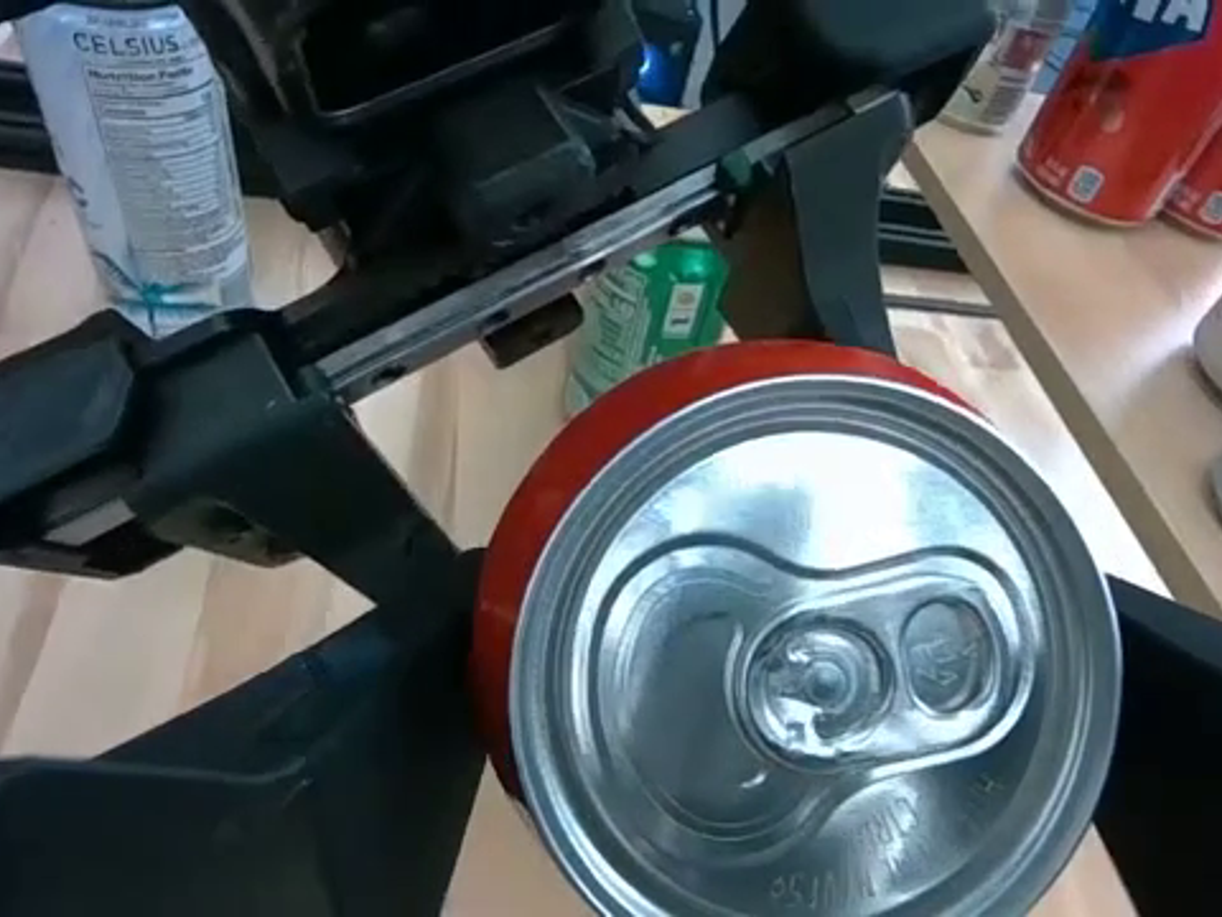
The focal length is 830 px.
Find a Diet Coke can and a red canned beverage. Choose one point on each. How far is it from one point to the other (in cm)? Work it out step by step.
Diet Coke can: at (795, 653), depth ≈ 7.4 cm
Red canned beverage: at (1162, 64), depth ≈ 30.1 cm
Offset across the image ≈ 22.4 cm
Depth offset = 30.1 − 7.4 = 22.7 cm
Total distance = √(offset across the image² + depth offset²) = √(22.4² + 22.7²) = 31.9 cm
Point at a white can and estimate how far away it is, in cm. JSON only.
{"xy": [120, 72], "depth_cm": 26.6}
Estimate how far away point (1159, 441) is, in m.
0.25
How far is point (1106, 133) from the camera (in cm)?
32.3
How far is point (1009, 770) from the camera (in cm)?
7.5
